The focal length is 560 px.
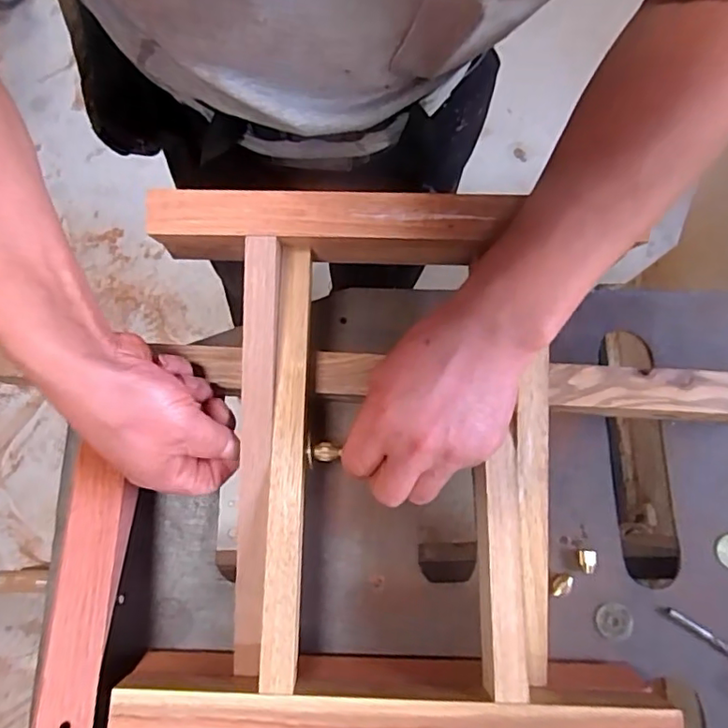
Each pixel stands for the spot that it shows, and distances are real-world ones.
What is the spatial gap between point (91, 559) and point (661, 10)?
1.480 feet

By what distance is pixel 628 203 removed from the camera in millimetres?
298

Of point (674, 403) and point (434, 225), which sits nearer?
point (434, 225)

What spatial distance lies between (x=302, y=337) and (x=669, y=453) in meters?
0.30

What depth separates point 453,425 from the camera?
1.046 feet

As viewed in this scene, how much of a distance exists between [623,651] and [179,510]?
0.33 m

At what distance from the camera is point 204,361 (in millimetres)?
406

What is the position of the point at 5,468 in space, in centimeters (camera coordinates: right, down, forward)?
(-77.5, 22.4, 118.1)

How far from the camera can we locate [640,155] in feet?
0.94

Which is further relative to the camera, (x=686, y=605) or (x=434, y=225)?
(x=686, y=605)

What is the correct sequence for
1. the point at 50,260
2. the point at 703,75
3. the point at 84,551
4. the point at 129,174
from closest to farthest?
the point at 703,75 < the point at 50,260 < the point at 84,551 < the point at 129,174

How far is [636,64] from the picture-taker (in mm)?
298

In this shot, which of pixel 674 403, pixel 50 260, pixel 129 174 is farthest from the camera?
pixel 129 174

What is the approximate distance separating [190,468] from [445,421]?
0.16 metres

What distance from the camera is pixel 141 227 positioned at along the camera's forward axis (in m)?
1.29

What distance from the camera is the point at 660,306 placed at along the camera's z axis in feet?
1.53

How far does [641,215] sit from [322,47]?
19.5cm

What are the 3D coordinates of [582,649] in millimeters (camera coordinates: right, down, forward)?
(149, 195, 402)

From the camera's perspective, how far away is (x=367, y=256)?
409mm

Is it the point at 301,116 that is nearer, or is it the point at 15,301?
the point at 15,301

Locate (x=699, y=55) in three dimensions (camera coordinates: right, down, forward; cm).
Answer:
(15.8, -14.7, 26.9)

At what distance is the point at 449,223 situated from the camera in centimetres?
36.7

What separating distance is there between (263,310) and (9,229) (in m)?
0.15
